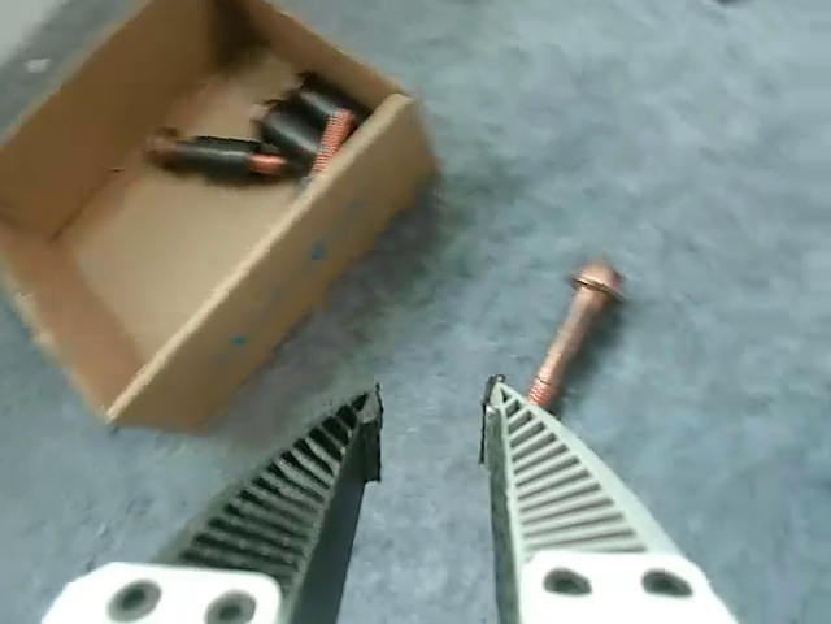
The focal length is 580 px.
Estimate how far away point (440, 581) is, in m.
0.20
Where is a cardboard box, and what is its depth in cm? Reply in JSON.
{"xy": [160, 282], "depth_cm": 27.5}
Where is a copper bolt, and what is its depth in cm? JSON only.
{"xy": [599, 285], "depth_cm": 20.4}
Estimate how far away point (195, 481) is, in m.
0.24
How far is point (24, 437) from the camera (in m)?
0.28
